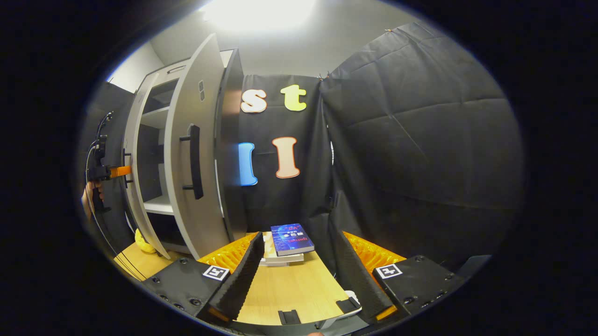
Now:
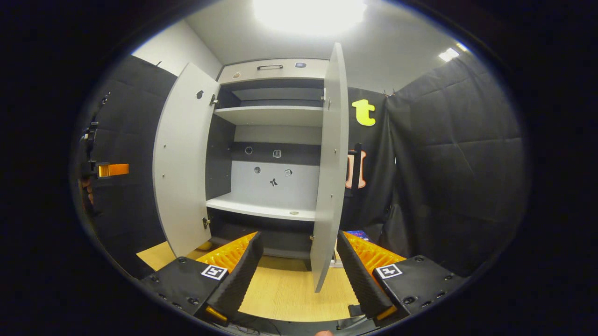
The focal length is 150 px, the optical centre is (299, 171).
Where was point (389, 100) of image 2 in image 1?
[323, 82]
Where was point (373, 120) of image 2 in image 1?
[303, 104]
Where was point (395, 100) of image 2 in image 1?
[329, 81]
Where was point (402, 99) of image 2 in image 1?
[335, 79]
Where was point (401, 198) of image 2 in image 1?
[342, 184]
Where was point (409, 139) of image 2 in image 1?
[341, 118]
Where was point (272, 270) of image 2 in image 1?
hidden
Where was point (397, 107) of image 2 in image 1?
[329, 88]
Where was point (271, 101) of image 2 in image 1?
hidden
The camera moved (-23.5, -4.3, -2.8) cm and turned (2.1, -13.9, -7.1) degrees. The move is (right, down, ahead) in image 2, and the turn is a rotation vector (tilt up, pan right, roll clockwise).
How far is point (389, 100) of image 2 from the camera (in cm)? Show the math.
In image 1: (323, 82)
Lens distortion: too large to triangulate
Depth by eye ~ 93.8 cm
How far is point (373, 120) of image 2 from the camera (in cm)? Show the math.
In image 1: (303, 104)
Lens distortion: too large to triangulate
Depth by eye ~ 97.3 cm
